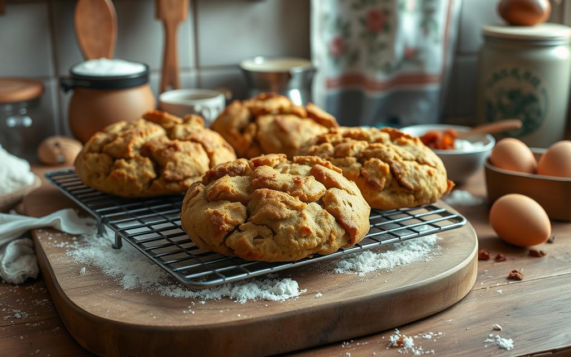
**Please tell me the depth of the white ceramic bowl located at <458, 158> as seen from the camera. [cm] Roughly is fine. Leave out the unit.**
107

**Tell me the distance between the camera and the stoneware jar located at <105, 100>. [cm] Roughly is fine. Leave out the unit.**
110

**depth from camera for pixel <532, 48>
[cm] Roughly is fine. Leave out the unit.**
117

